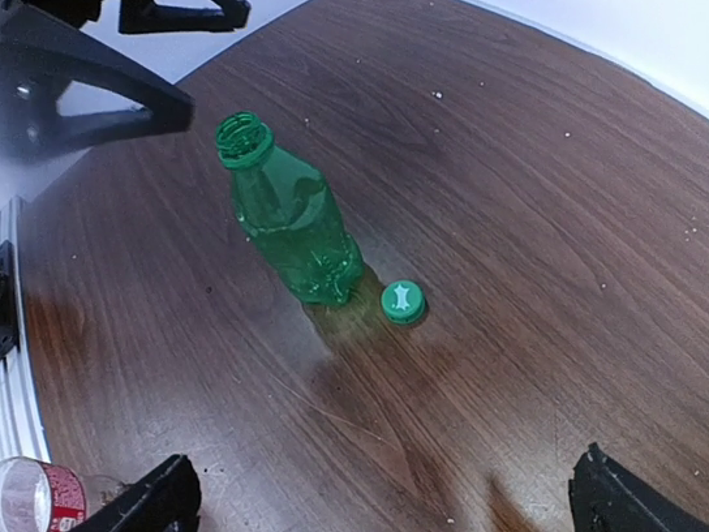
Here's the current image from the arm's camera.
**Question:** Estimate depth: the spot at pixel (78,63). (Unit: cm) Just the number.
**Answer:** 12

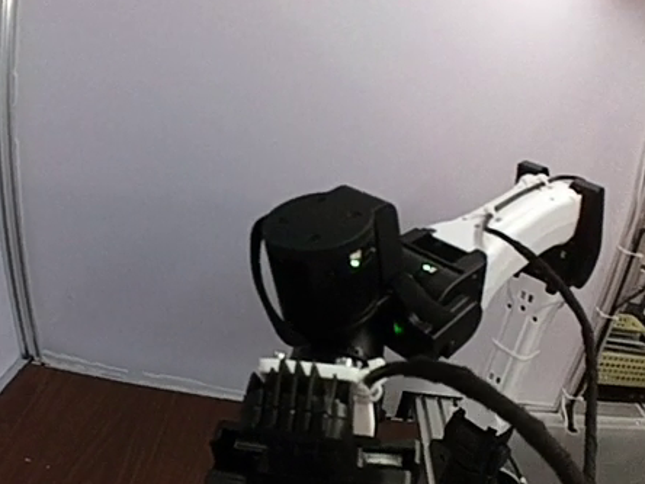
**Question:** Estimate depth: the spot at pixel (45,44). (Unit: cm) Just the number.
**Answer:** 64

